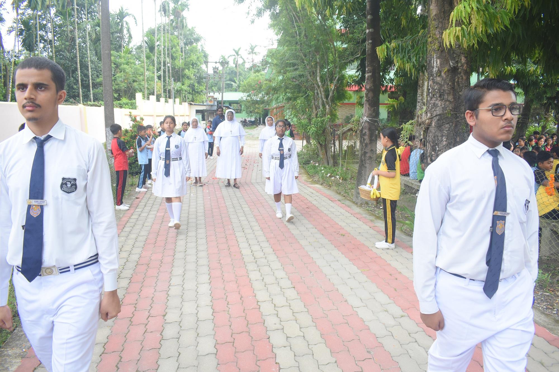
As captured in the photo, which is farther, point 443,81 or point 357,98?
point 357,98

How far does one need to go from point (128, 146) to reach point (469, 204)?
11230mm

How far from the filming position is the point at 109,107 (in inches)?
408

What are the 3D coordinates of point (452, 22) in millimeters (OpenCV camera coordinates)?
(2279, -2156, 5617)

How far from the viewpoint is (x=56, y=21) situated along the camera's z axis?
109 feet

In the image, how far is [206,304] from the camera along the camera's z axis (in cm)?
448

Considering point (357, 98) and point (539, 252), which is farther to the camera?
point (357, 98)

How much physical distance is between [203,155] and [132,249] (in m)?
6.04

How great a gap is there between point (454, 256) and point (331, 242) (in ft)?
14.6

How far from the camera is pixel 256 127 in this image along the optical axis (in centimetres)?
5434

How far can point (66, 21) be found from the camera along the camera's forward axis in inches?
1271

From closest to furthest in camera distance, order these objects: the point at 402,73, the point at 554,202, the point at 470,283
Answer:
the point at 470,283 < the point at 554,202 < the point at 402,73

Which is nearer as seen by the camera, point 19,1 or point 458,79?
point 458,79

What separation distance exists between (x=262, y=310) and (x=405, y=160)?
22.6 feet

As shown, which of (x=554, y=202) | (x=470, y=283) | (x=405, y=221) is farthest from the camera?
(x=405, y=221)

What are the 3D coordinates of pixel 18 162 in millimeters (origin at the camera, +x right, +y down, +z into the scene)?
(-1333, -120, 2172)

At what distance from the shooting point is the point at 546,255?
224 inches

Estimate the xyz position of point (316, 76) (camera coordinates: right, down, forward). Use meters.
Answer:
(1.27, -3.74, 14.53)

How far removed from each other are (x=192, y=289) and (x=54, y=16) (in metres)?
36.1

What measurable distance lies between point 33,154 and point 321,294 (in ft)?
11.0

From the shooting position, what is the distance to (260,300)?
180 inches

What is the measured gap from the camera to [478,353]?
3484 millimetres

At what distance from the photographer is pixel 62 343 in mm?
2104
